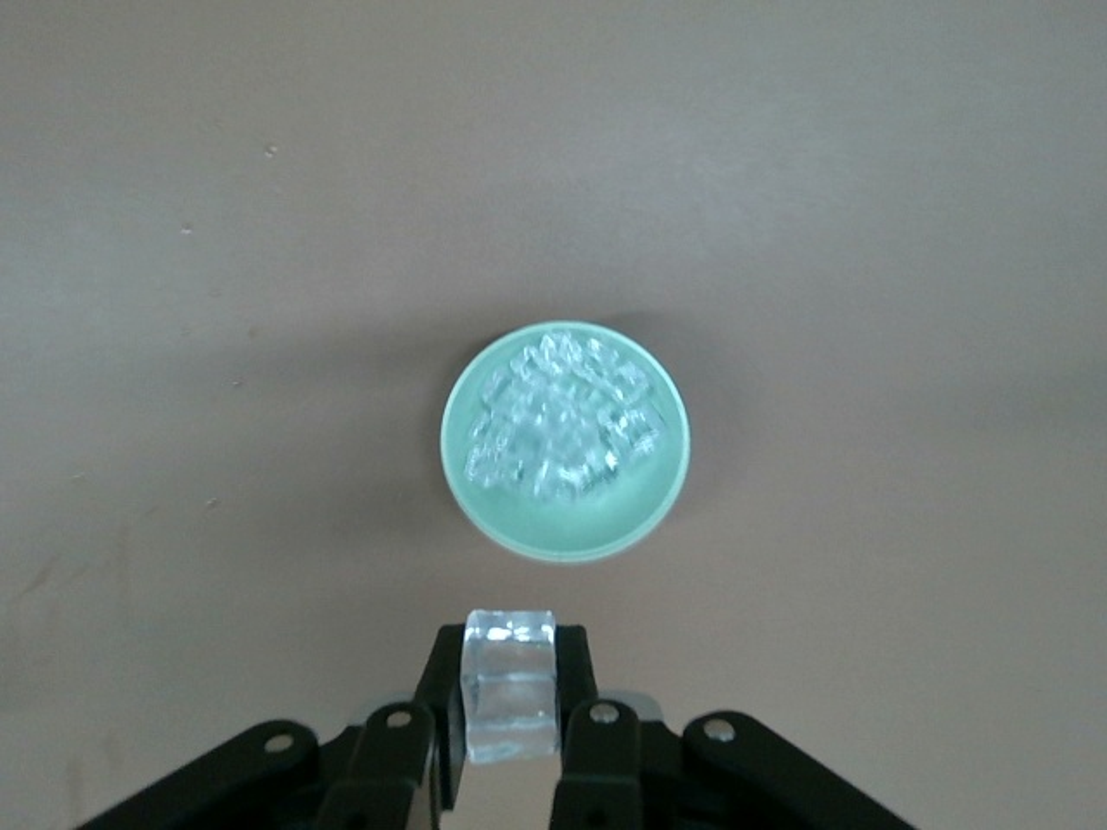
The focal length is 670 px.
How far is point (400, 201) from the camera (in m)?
0.387
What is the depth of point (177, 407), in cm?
42.2
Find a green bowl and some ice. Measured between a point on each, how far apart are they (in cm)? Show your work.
Green bowl: at (590, 528), depth ≈ 39.1 cm
Ice: at (509, 657), depth ≈ 14.2 cm
Difference in the image plane ≈ 3.2 cm
Depth difference = 39.1 − 14.2 = 24.9 cm
Straight-line distance = √(difference in the image plane² + depth difference²) = √(3.2² + 24.9²) = 25.1 cm
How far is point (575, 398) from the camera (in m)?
0.385
